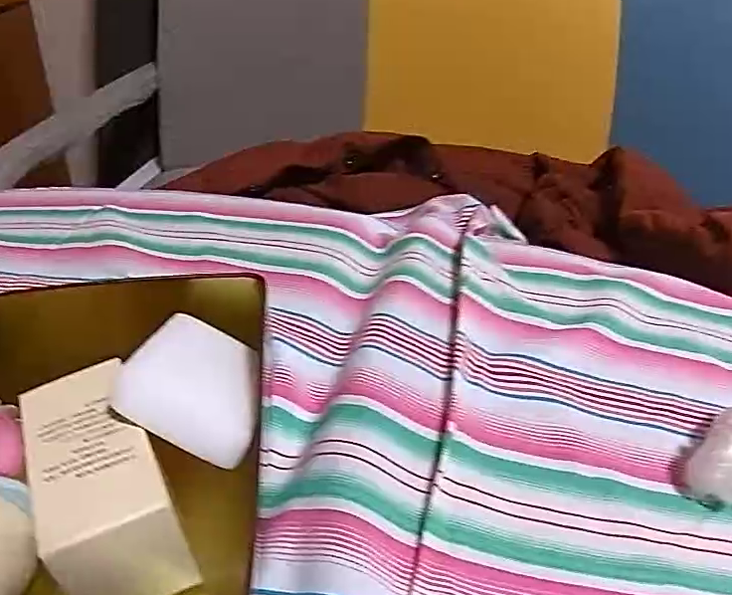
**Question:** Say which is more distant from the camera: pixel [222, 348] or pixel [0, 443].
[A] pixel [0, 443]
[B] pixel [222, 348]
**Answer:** [B]

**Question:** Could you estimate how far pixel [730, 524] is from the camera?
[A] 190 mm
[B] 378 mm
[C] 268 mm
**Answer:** [C]

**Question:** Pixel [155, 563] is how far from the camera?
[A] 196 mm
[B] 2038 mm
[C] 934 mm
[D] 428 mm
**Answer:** [A]

